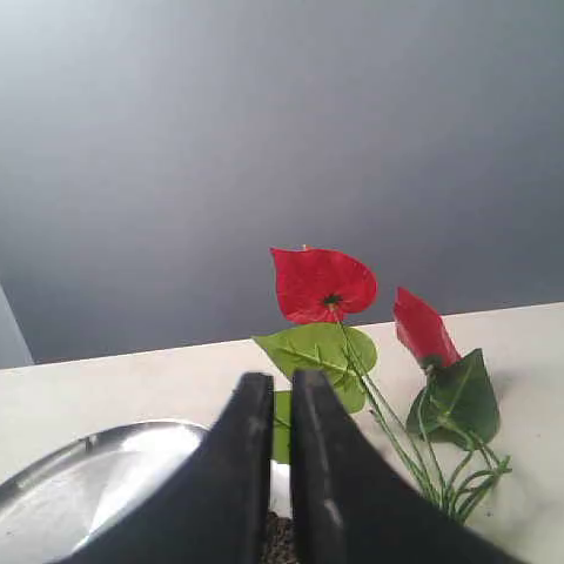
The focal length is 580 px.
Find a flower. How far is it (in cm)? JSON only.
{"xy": [323, 282], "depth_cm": 54.0}
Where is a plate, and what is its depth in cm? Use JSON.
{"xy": [64, 492], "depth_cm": 54.2}
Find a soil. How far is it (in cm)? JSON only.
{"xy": [283, 539], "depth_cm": 33.0}
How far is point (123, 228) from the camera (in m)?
1.076
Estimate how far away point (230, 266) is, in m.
1.062
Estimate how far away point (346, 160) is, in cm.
95.2
